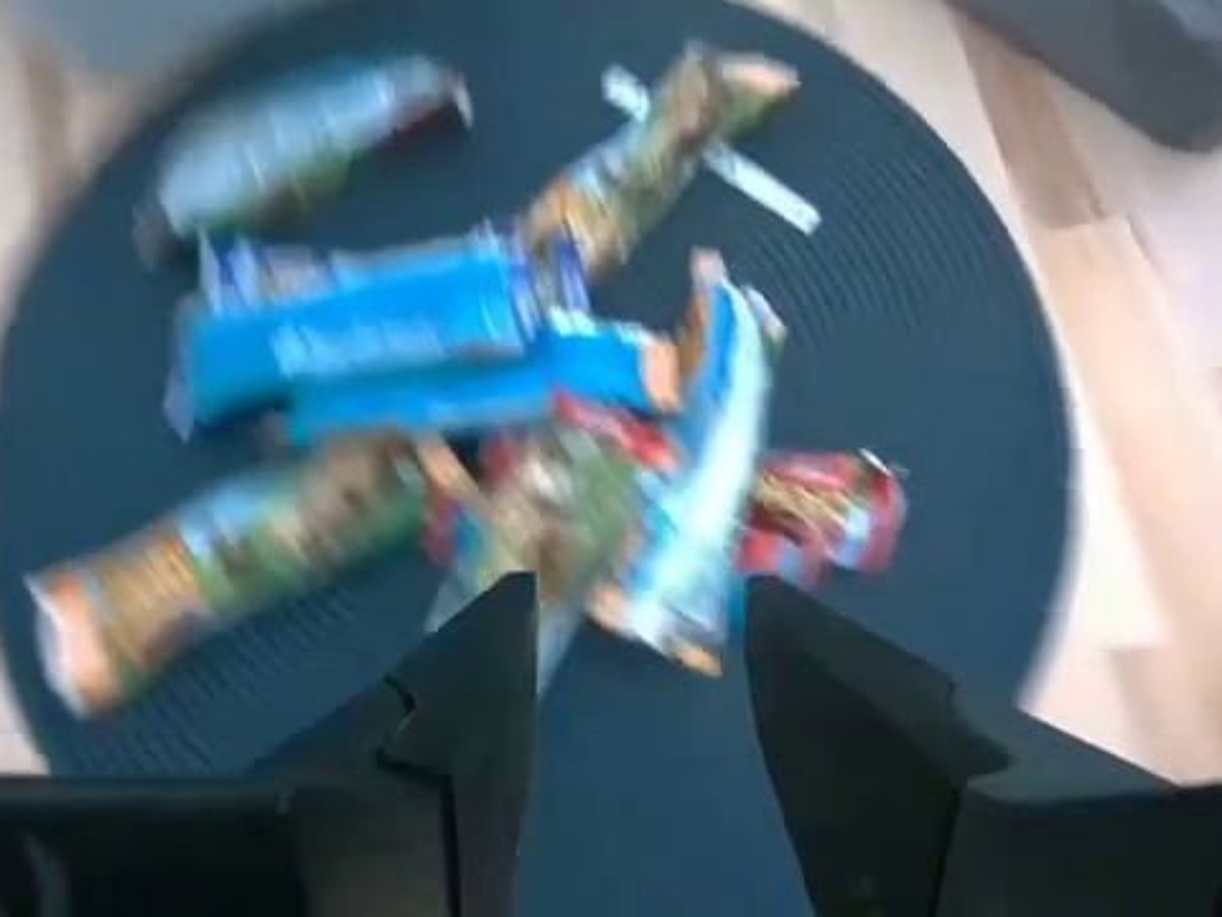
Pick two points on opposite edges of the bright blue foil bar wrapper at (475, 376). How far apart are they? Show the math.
Actual size ~ 12.1 cm
Endpoints: (297, 394), (675, 356)
Size in the image = sqrt((675 - 297)**2 + (394 - 356)**2) = 380 px
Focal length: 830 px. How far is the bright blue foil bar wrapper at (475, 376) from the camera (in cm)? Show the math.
Depth = focal length * actual size / size in the image = 830 * 12.1 / 380 = 26.4 cm
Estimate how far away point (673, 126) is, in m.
0.29
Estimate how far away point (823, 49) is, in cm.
32.3
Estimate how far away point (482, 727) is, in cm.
6.8
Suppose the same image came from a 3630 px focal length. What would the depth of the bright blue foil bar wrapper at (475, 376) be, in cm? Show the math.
Depth = focal length * actual size / size in the image = 3630 * 12.1 / 380 = 115.6 cm
